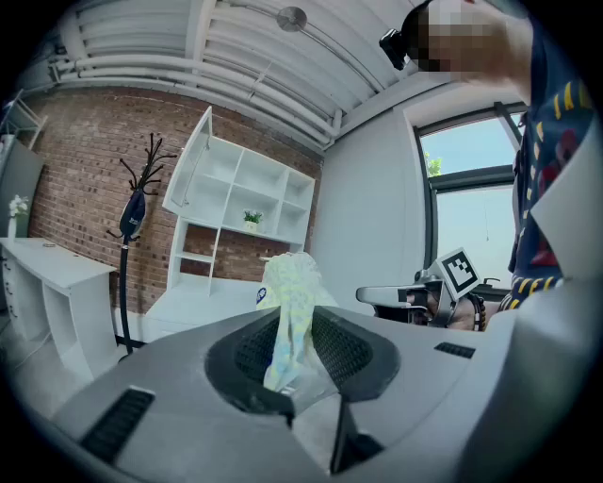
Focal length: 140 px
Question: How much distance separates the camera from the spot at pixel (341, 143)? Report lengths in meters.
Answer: Approx. 1.630 m.

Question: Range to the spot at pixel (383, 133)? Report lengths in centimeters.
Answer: Approx. 112.5 cm.

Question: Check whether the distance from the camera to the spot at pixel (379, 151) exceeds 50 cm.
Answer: Yes.

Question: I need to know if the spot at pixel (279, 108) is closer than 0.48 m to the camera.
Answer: No.

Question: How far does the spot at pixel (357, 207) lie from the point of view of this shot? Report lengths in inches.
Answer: Approx. 50.1 in.

